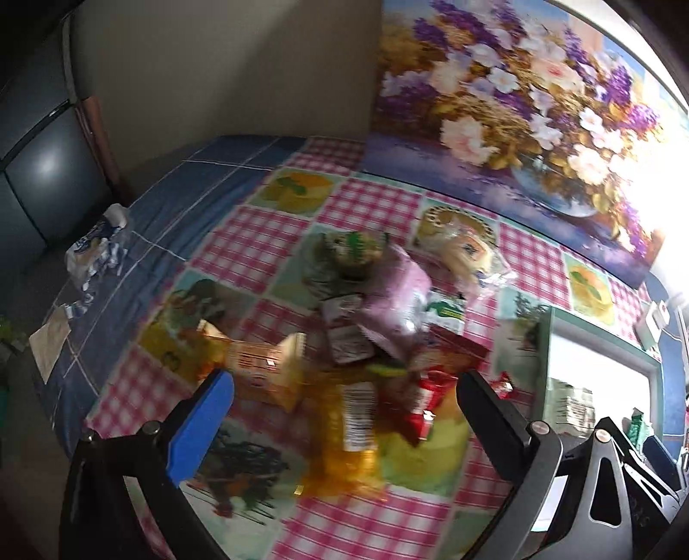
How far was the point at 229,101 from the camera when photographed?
0.481m

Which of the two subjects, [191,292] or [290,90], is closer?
[191,292]

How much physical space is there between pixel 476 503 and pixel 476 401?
167 mm

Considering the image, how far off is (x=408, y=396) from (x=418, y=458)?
7.7cm

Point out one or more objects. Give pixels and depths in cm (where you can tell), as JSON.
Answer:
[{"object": "clear-wrapped bun", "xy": [468, 254]}, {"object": "red wrapper", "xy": [427, 397], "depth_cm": 15.7}, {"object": "checked cloth", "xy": [266, 240], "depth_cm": 32.1}, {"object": "pink packet", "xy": [397, 297], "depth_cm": 21.0}, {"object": "orange-yellow bag", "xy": [349, 434], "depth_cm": 15.7}]

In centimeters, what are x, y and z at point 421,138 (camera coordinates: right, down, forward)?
(11.7, -23.7, 33.3)

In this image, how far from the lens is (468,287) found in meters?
0.251

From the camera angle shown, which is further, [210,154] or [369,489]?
[210,154]

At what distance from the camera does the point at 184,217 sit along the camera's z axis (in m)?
0.361

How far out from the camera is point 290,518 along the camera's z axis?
0.156 m

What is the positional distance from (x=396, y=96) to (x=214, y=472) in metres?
0.506

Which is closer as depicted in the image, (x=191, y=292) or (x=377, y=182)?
(x=191, y=292)

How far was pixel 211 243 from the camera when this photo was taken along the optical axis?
1.063 feet

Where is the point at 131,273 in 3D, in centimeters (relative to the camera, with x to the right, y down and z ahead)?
(-31.5, -3.4, 30.0)

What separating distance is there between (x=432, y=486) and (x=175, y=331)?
299mm

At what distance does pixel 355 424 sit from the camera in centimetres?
16.1

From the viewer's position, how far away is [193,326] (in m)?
0.255

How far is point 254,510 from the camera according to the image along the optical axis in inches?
6.20
